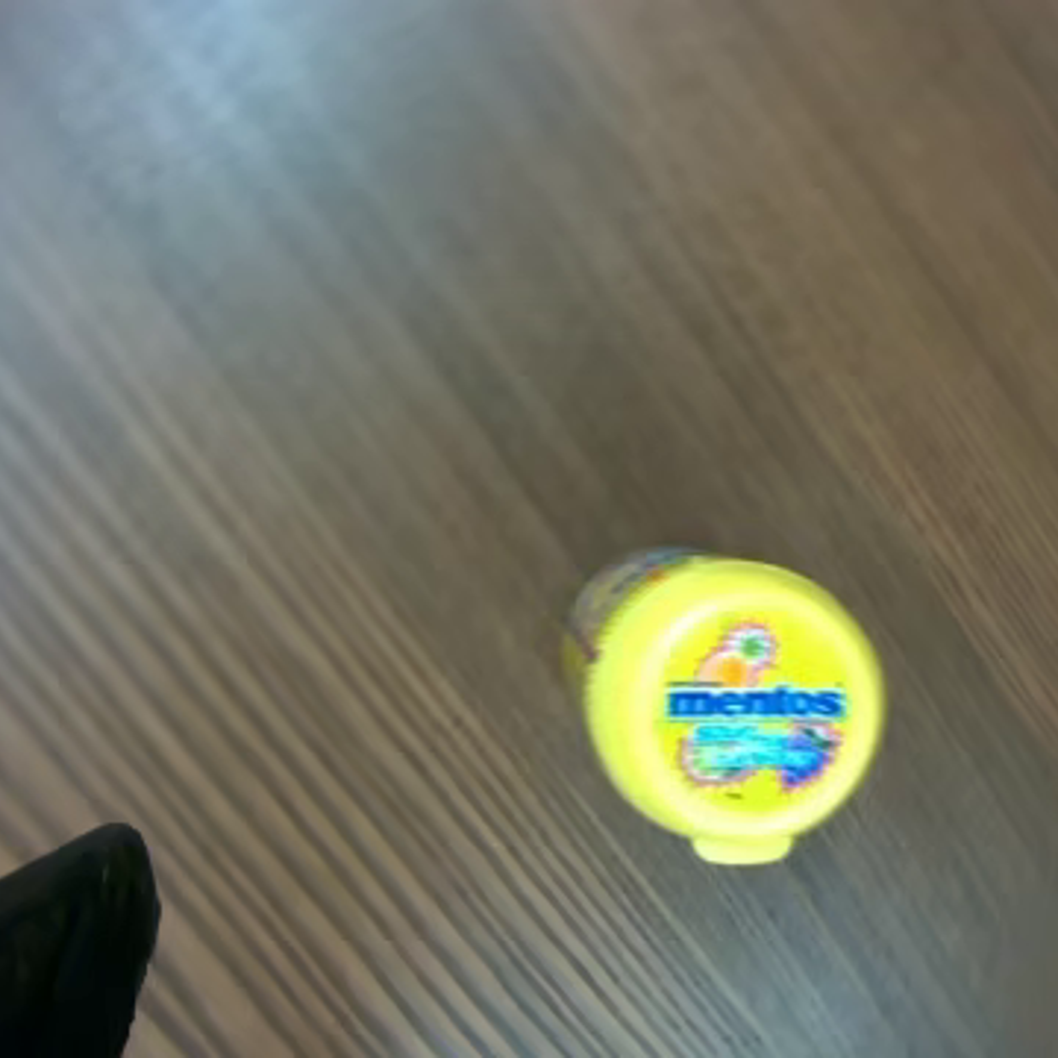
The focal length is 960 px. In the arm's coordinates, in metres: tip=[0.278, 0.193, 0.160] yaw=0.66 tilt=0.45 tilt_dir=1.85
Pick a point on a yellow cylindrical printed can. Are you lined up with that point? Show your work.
Yellow cylindrical printed can: at (718, 656)
Spot straight below the gripper: (507, 642)
Offset right in the image ≈ 0.033 m
Offset up in the image ≈ 0.010 m
Image right, in the arm's axes = (cos(yaw), sin(yaw)) = (cos(0.66), sin(0.66)) = (0.790, 0.613)
Image up, in the arm's axes = (-sin(yaw), cos(yaw)) = (-0.613, 0.790)
Move = offset right · image right + offset up · image up = 0.033 · (0.790, 0.613) + 0.010 · (-0.613, 0.790) = (0.020, 0.028) m
Goal = tip + move = (0.278, 0.193) + (0.020, 0.028) = (0.298, 0.221) m
Length of the move = √(0.020² + 0.028²) = 0.034 m
Lined up (within 0.02 m)? 0.034 ≥ 0.02, so no
